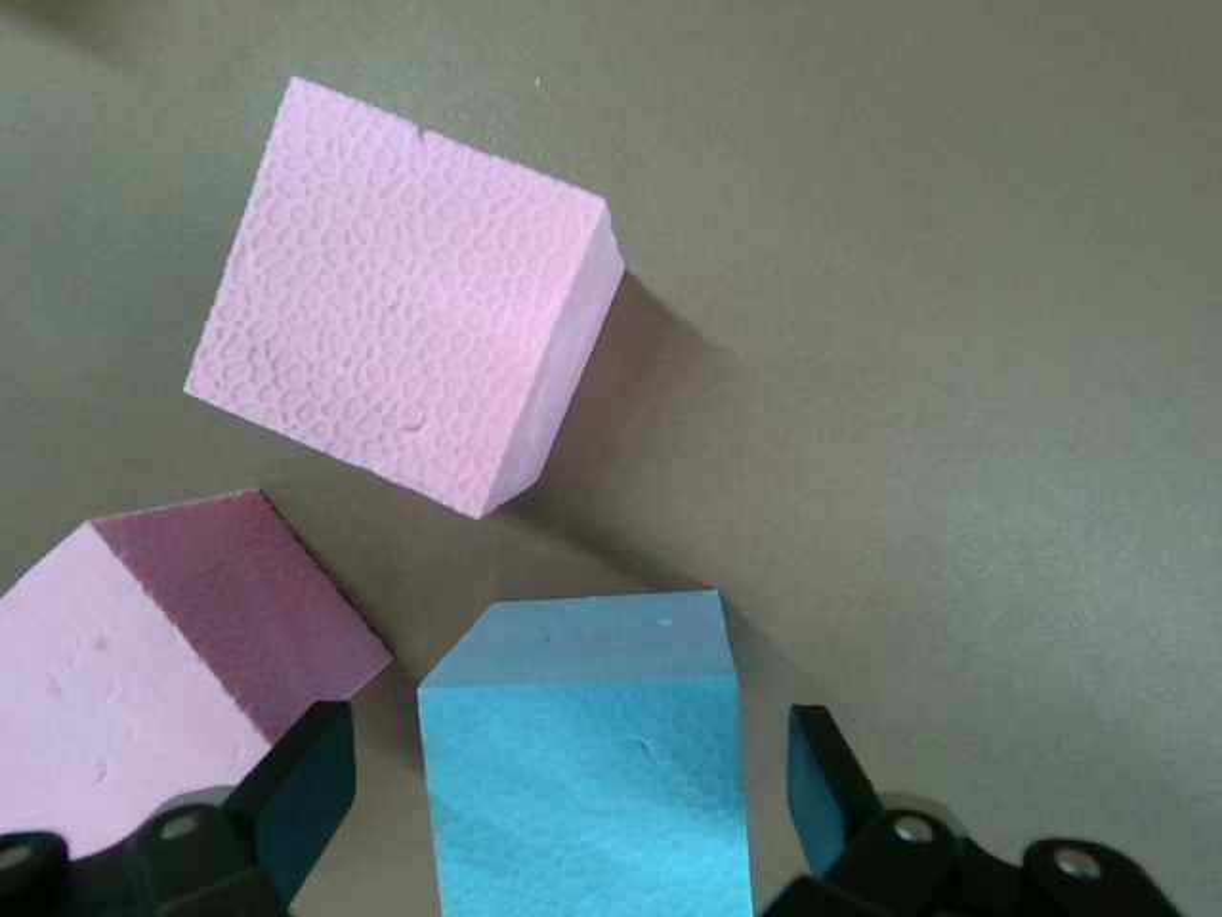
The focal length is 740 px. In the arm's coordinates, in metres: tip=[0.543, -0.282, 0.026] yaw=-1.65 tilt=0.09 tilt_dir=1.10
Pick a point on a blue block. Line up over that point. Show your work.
Blue block: at (579, 717)
Going straight down, the gripper lands at: (570, 746)
Gap right in the picture ≈ 0.007 m
Gap up in the picture ≈ 0.019 m
Picture right, in the arm's axes = (cos(yaw), sin(yaw)) = (cos(-1.65), sin(-1.65)) = (-0.079, -0.997)
Picture up, in the arm's axes = (-sin(yaw), cos(yaw)) = (0.997, -0.079)
Move = gap right × picture right + gap up × picture up = 0.007 × (-0.079, -0.997) + 0.019 × (0.997, -0.079) = (0.018, -0.008) m
Target = tip + move = (0.543, -0.282) + (0.018, -0.008) = (0.561, -0.290) m
Distance to move = √(0.018² + (-0.008)²) = 0.01970 m
Lined up before moving (within 0.02 m)? 0.01970 < 0.02, so yes
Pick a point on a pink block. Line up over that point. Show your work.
Pink block: at (417, 285)
Going straight down, the gripper lands at: (570, 746)
Gap right in the picture ≈ -0.021 m
Gap up in the picture ≈ 0.096 m
Picture right, in the arm's axes = (cos(yaw), sin(yaw)) = (cos(-1.65), sin(-1.65)) = (-0.079, -0.997)
Picture up, in the arm's axes = (-sin(yaw), cos(yaw)) = (0.997, -0.079)
Move = gap right × picture right + gap up × picture up = -0.021 × (-0.079, -0.997) + 0.096 × (0.997, -0.079) = (0.097, 0.013) m
Target = tip + move = (0.543, -0.282) + (0.097, 0.013) = (0.640, -0.269) m
Distance to move = √(0.097² + 0.013²) = 0.098 m
Lined up before moving (within 0.02 m)? 0.098 ≥ 0.02, so no
